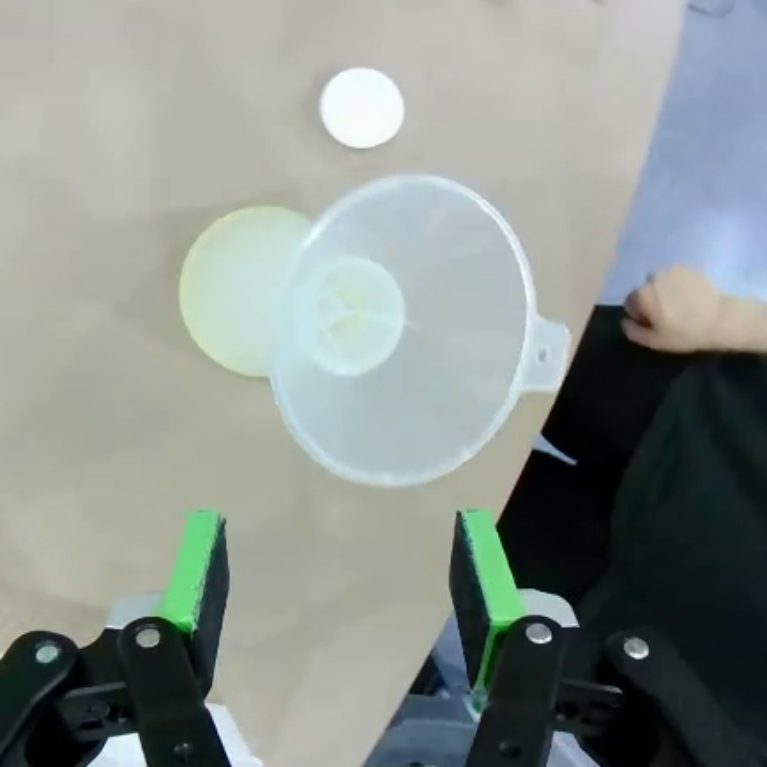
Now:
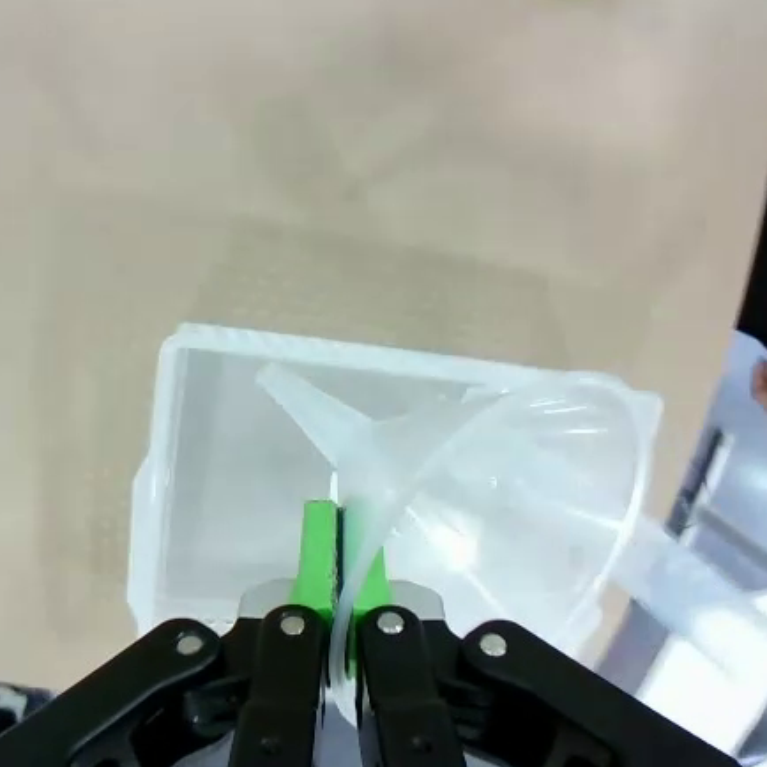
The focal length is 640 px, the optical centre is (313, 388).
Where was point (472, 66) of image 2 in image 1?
[138, 461]
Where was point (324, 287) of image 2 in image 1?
out of view
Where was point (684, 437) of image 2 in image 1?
[353, 755]
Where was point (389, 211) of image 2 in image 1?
[51, 572]
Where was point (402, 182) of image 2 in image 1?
[62, 552]
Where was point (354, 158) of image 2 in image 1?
[23, 529]
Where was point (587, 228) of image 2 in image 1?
[243, 599]
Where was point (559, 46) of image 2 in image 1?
[235, 442]
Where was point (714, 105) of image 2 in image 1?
[424, 485]
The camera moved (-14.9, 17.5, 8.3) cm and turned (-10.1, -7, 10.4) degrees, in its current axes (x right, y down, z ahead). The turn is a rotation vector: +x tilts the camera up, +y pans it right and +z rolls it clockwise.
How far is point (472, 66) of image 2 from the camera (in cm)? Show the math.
Match in image 1: (138, 461)
Lens distortion: too large to triangulate
Depth by eye ~ 32.7 cm
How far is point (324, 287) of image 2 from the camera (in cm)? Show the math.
Match in image 1: out of view, so can't triangulate
Depth by eye ~ 35.1 cm
